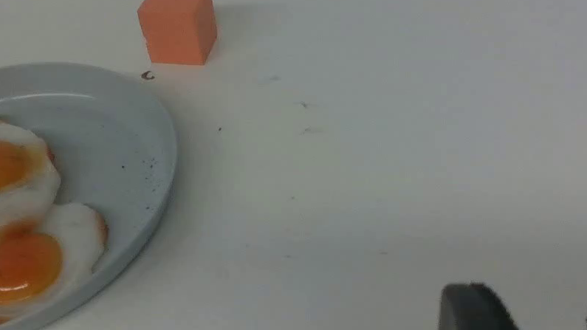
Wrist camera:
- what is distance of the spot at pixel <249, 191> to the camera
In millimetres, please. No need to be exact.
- 331mm
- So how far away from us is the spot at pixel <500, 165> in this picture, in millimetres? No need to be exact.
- 333mm
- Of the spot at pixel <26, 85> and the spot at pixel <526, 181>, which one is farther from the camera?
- The spot at pixel <26, 85>
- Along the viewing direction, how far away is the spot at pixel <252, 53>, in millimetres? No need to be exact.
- 419mm
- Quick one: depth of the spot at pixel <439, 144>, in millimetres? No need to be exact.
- 347mm
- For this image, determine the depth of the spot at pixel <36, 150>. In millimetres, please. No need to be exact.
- 342mm
